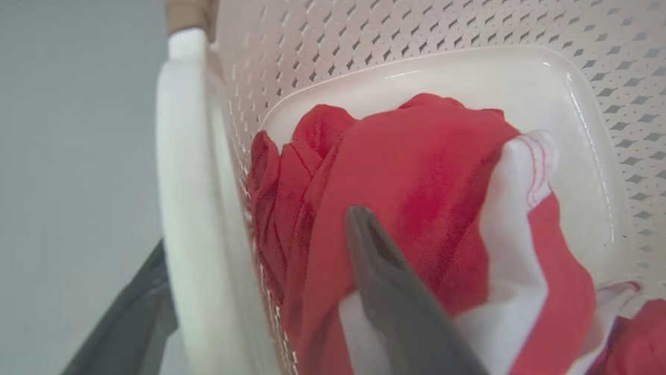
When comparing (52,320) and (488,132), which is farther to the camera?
(52,320)

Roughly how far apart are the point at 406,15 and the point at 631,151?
195mm

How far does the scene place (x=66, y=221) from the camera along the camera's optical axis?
22.5 centimetres

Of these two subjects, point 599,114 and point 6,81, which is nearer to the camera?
point 6,81

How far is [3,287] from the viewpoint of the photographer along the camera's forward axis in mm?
213

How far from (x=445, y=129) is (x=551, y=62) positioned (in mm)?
175

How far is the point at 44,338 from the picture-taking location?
0.214 m

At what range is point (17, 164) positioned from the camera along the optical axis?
0.223 m

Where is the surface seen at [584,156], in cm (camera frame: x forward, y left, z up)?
(29.2, -18.5, 2.3)

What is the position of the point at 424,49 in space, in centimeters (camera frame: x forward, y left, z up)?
(25.1, -6.0, 9.1)

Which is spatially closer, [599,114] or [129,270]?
[129,270]

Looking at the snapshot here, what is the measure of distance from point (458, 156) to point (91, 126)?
233 millimetres

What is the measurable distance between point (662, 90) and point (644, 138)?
32 mm

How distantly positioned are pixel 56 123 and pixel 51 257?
9.3 centimetres

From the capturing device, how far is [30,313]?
8.44 inches

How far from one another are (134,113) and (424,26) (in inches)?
7.79

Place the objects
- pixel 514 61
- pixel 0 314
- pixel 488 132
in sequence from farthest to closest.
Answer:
pixel 514 61 > pixel 0 314 > pixel 488 132

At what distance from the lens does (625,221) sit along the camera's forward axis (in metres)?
0.285

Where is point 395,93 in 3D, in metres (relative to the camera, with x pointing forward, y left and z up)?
(0.261, -0.042, 0.065)

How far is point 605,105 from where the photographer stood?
28.3cm

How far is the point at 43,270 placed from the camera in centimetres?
21.9

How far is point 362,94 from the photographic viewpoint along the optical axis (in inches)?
9.97

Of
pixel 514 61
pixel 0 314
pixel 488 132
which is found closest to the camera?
pixel 488 132
